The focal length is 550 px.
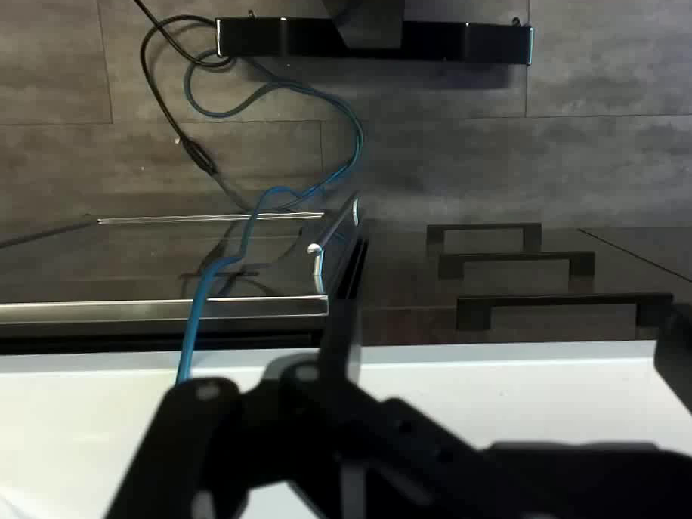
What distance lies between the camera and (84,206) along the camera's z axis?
134.6 centimetres

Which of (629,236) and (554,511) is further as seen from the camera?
(629,236)

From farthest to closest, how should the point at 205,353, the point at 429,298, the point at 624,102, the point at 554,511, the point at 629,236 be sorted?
the point at 624,102 → the point at 629,236 → the point at 429,298 → the point at 205,353 → the point at 554,511

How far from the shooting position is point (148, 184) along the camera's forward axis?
132.1cm

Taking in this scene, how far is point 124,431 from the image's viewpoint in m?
0.470

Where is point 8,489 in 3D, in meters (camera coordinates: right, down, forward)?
(-0.278, 0.192, 0.490)

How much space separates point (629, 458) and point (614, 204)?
1264mm

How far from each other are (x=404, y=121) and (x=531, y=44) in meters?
0.309

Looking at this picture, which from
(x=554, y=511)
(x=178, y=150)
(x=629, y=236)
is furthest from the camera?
(x=178, y=150)

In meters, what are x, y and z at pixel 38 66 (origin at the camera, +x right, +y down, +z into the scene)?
(-0.675, -0.426, 1.309)

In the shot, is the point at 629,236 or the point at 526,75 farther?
the point at 526,75

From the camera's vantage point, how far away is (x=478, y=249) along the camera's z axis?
37.09 inches

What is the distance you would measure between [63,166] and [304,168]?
1.800ft

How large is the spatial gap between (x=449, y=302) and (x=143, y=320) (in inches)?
13.08

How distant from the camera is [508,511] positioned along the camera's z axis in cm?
6.9

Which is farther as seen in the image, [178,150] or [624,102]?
[178,150]

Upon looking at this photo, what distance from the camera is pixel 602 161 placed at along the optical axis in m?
1.195

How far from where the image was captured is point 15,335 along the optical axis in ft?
1.646

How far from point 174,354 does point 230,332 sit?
0.052m

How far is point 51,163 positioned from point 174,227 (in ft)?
1.386

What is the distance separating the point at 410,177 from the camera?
124.6 centimetres

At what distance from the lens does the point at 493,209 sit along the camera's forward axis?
1.239 meters

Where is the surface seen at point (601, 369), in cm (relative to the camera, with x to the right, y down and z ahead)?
(20.4, 8.8, 42.3)
